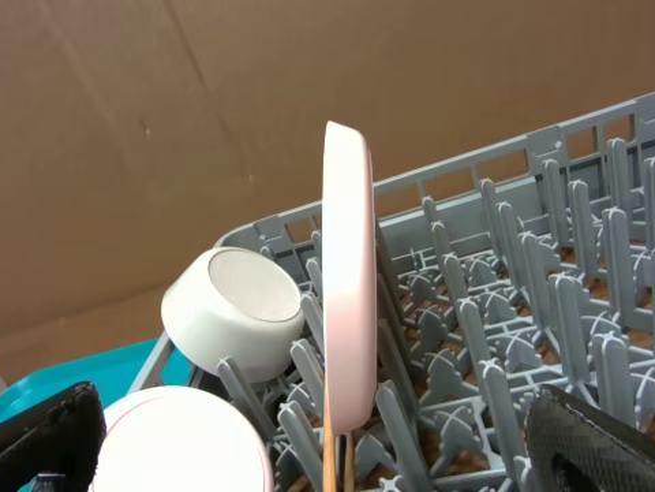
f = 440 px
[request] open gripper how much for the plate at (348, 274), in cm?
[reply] Best guess: 2.3 cm.
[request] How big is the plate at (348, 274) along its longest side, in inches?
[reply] I make the plate at (348, 274) about 5.7 in.
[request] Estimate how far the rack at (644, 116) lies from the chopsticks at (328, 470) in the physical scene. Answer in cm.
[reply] Estimated: 40.0 cm.
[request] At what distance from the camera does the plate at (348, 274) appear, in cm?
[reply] Around 18.5 cm.
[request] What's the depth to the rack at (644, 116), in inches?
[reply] Roughly 15.3 in from the viewpoint.
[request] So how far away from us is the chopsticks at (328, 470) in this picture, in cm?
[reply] The camera is 23.5 cm from the chopsticks at (328, 470).
